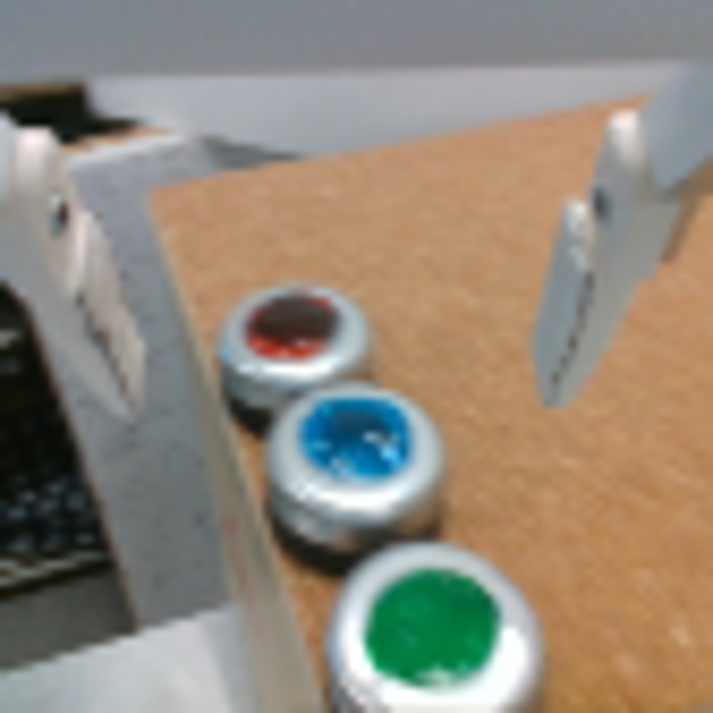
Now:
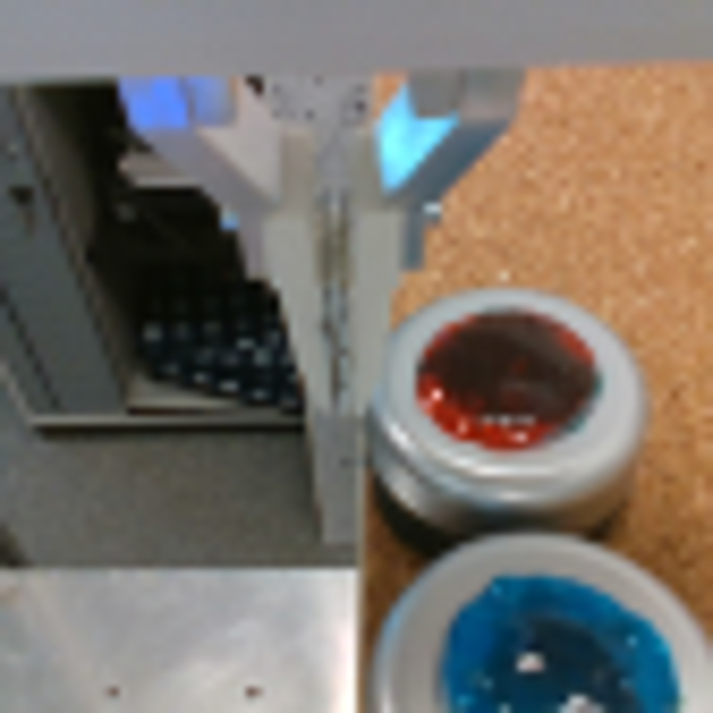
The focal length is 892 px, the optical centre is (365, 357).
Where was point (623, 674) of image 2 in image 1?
[380, 419]
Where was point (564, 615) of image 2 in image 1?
[348, 406]
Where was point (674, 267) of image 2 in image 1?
[371, 270]
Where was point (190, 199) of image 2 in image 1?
out of view
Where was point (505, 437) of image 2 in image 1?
[298, 349]
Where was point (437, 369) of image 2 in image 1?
[255, 329]
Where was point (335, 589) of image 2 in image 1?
[191, 631]
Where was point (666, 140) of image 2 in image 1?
[350, 204]
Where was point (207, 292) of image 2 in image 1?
out of view
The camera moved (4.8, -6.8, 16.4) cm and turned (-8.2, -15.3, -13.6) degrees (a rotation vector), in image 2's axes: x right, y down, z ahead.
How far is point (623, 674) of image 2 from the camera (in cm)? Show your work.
In image 1: (380, 419)
Lens distortion: small
With the camera's turn undone = (380, 419) rotated by (8.2, 15.3, 13.6) degrees = (623, 322)
Disparity in y = 322 − 674 = -352 px
Pixels from centre = 322 − 357 = -35 px
Depth = (focal length × move down − pixels from centre × move ahead) ÷ disparity = (892 × (-6.8) − (-35) × 16.4) ÷ (-352) = (-6065.6 − (-574)) ÷ (-352) = -5491.6 ÷ (-352) = 15.6 cm
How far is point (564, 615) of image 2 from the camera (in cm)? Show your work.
In image 1: (348, 406)
Lens distortion: small
With the camera's turn undone = (348, 406) rotated by (8.2, 15.3, 13.6) degrees = (593, 302)
Disparity in y = 302 − 615 = -313 px
Pixels from centre = 302 − 357 = -55 px
Depth = (focal length × move down − pixels from centre × move ahead) ÷ disparity = (892 × (-6.8) − (-55) × 16.4) ÷ (-313) = (-6065.6 − (-902)) ÷ (-313) = -5163.6 ÷ (-313) = 16.5 cm
